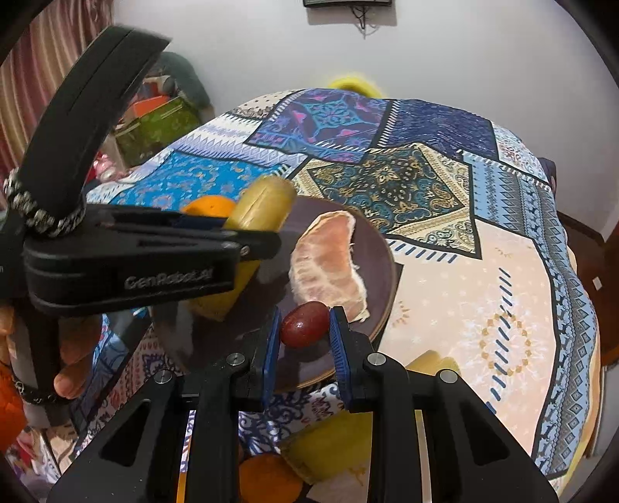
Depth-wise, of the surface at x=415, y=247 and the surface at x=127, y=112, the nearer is the surface at x=415, y=247.
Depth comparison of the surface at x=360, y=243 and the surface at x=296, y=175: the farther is the surface at x=296, y=175.
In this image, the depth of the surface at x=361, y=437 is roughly 92 mm.
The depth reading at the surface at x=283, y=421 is 121 mm.
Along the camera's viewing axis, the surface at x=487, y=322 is 137 mm out.
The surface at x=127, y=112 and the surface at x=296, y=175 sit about 1335 mm from each other.
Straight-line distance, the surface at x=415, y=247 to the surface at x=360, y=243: 57 mm.
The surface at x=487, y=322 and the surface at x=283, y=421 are 162 mm apart.
